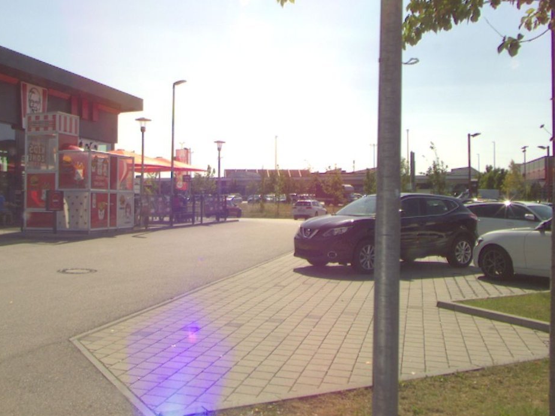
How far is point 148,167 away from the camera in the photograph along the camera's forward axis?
27.6 meters

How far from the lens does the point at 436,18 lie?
14.4 feet

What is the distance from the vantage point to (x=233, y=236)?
21.9m

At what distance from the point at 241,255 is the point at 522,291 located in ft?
22.4

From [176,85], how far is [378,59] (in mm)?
22393

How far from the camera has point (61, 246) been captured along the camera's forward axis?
15085mm

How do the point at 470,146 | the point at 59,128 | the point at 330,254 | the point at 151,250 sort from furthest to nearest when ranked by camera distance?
1. the point at 470,146
2. the point at 59,128
3. the point at 151,250
4. the point at 330,254

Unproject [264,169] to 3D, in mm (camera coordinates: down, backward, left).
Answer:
(-4111, -64404, 1537)

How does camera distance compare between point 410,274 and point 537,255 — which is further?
point 410,274

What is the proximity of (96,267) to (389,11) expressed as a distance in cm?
978

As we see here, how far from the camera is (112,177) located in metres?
19.2

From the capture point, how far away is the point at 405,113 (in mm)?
2997

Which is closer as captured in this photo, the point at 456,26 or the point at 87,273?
the point at 456,26

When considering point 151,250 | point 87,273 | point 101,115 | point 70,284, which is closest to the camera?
point 70,284

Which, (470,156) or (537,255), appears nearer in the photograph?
(537,255)

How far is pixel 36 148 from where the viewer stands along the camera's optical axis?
18801 mm

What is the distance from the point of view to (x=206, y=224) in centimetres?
2784

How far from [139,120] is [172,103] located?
2.87 meters

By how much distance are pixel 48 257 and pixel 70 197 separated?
5.50 metres

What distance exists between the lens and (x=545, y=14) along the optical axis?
179 inches

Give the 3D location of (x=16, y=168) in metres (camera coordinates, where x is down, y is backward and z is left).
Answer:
(-1.93, -28.70, 13.36)

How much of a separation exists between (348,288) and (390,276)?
1931 millimetres

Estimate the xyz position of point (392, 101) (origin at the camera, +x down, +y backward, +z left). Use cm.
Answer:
(-51, -301, -57)
